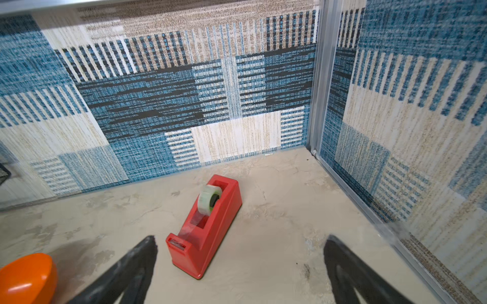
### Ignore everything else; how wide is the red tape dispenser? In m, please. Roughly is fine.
Around 0.07 m across.

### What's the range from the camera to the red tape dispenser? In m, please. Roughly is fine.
Estimated at 0.25 m.

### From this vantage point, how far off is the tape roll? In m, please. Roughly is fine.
It's about 0.30 m away.

